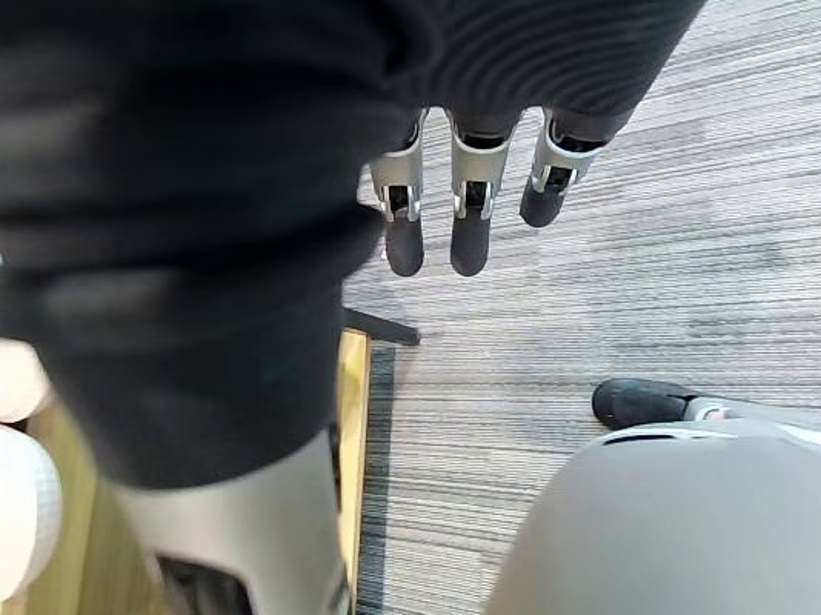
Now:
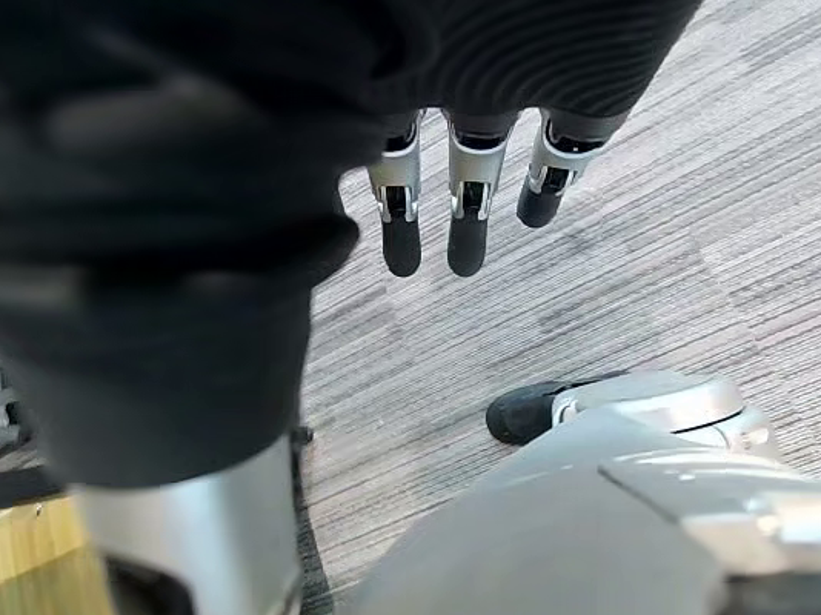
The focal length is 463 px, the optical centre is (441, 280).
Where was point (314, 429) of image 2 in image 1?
[423, 335]
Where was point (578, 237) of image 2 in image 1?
[772, 250]
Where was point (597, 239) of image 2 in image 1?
[795, 260]
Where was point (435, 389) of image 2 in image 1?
[552, 345]
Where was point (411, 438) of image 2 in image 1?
[509, 381]
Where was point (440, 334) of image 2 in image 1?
[577, 295]
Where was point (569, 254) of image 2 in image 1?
[756, 265]
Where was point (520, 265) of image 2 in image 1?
[693, 257]
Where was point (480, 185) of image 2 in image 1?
on the gripper
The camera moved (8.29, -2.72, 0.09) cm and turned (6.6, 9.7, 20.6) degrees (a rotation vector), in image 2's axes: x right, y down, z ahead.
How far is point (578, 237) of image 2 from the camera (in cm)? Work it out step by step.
Same point in image 1: (772, 250)
Lens distortion: small
Without the rotation = (772, 250) rotated by (-6.6, -9.7, -20.6) degrees = (645, 213)
Disparity in x = 645 - 578 = 67 px
Pixels from centre = 645 - 441 = 204 px
Depth = (focal length × move right - pixels from centre × move ahead) / disparity = (463 × 8.29 - 204 × 0.09) / 67 = (3838.27 - 18.36) / 67 = 3819.91 / 67 = 57.0 cm
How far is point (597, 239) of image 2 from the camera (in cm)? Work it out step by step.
Same point in image 1: (795, 260)
Lens distortion: small
Without the rotation = (795, 260) rotated by (-6.6, -9.7, -20.6) degrees = (666, 215)
Disparity in x = 666 - 597 = 69 px
Pixels from centre = 666 - 441 = 225 px
Depth = (focal length × move right - pixels from centre × move ahead) / disparity = (463 × 8.29 - 225 × 0.09) / 69 = (3838.27 - 20.25) / 69 = 3818.02 / 69 = 55.3 cm
